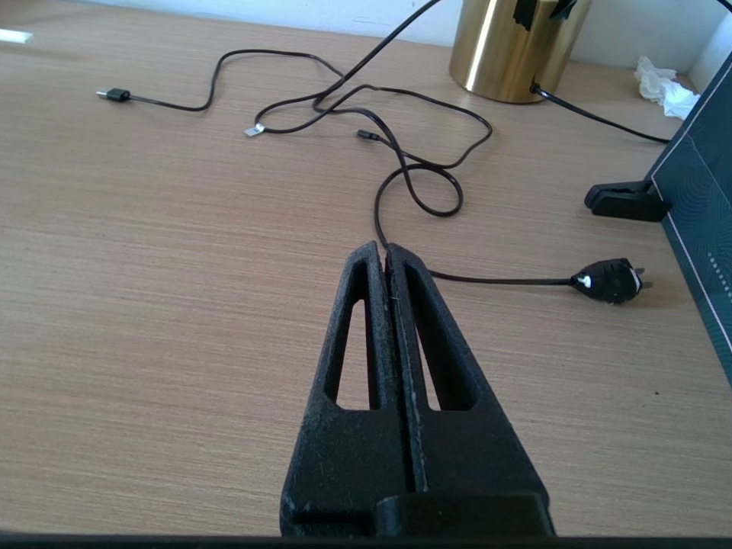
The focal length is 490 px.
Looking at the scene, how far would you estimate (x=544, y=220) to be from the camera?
0.403 metres

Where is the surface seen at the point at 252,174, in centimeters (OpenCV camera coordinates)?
(-9.5, -8.2, 40.4)

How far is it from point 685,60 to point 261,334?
0.573 metres

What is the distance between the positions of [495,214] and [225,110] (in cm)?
26.2

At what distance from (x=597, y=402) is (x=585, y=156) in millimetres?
252

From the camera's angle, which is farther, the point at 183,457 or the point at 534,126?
the point at 534,126

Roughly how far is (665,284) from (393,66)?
34.2 centimetres

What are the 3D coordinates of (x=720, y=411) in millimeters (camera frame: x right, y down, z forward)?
(214, 83, 309)

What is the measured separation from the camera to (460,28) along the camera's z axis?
50.3cm

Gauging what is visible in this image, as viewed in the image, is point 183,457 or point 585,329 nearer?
point 183,457

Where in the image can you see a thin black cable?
[415, 176]

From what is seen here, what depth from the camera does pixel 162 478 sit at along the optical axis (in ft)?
0.807

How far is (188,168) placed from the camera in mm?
401

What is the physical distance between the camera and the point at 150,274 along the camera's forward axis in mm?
327

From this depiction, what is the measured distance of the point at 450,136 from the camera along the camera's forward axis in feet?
1.523

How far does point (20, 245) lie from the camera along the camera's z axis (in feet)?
1.089

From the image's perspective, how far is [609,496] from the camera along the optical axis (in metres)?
0.267

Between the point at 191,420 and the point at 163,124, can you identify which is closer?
the point at 191,420
